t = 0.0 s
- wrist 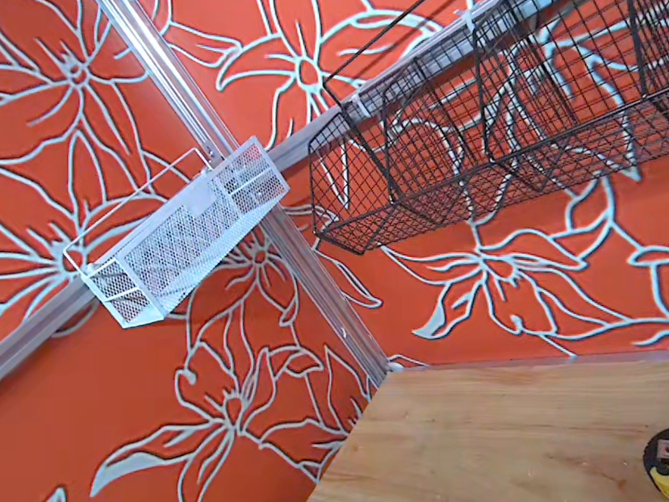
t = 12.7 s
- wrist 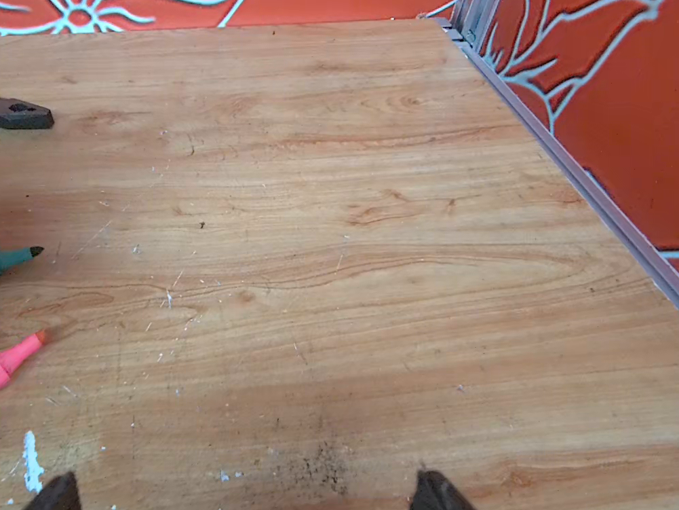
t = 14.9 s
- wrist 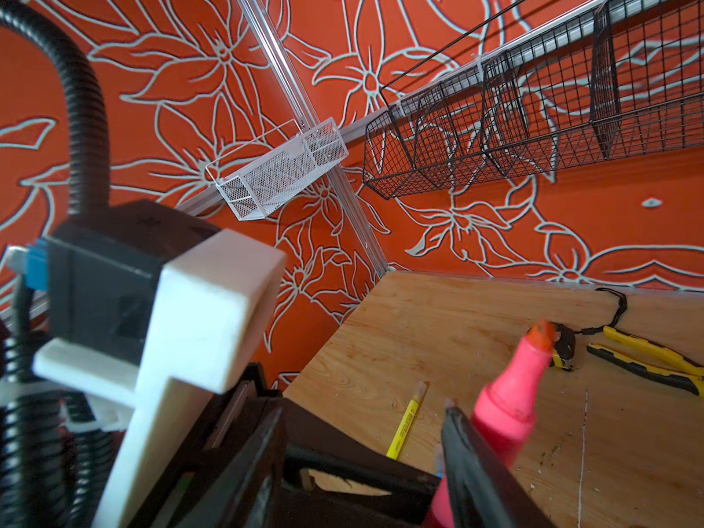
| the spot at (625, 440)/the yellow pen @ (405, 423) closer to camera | The spot at (625, 440) |
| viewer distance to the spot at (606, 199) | 44cm |
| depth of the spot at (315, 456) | 11cm |
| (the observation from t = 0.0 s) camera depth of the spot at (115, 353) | 71cm |
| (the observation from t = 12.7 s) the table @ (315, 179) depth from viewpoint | 35cm |
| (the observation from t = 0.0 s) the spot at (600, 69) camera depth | 50cm |
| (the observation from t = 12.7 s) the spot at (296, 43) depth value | 47cm |
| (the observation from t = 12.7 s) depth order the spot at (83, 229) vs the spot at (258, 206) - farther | The spot at (258, 206) |
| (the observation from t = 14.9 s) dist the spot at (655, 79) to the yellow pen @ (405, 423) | 54cm |
